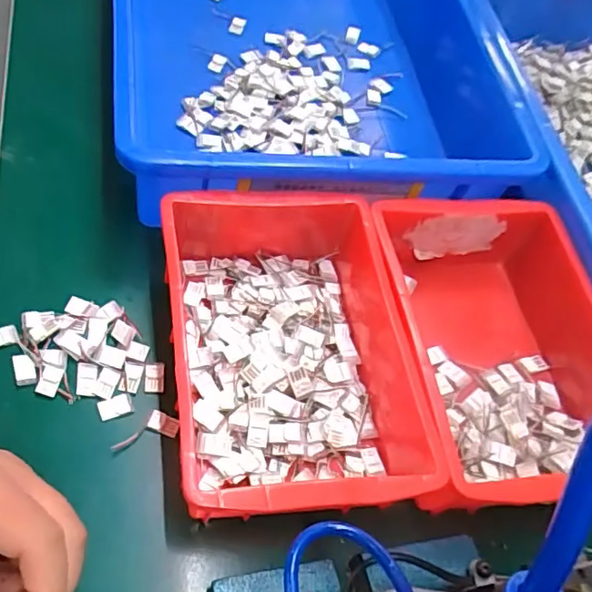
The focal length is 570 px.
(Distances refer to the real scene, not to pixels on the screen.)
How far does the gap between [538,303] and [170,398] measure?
0.959ft

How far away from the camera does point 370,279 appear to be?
396mm

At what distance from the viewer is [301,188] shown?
0.373 meters

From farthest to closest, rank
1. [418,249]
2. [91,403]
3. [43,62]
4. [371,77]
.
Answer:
[371,77] → [43,62] → [418,249] → [91,403]

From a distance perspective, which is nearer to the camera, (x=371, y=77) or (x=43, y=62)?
(x=43, y=62)

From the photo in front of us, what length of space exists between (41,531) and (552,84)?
0.526 metres

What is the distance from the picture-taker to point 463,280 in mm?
429

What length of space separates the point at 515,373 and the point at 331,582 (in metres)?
0.188

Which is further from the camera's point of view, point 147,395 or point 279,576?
point 147,395

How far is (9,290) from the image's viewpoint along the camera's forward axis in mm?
339

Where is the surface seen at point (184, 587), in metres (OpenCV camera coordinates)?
(-0.058, 0.154, 0.276)

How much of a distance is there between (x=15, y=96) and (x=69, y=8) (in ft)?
0.317

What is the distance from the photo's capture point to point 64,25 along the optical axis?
48.0cm

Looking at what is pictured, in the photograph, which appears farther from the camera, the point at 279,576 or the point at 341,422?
the point at 341,422

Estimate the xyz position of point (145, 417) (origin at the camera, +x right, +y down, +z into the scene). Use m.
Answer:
(-0.089, 0.072, 0.319)

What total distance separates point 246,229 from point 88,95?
7.26 inches

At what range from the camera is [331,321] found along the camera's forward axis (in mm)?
376

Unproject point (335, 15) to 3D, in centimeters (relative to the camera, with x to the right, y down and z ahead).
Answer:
(3.5, -28.1, 63.2)

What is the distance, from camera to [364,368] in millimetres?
363

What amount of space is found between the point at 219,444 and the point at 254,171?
165 mm

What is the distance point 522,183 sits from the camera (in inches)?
16.03

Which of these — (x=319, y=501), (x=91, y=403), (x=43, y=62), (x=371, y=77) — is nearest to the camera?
(x=319, y=501)

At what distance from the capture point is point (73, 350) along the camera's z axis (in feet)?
1.070
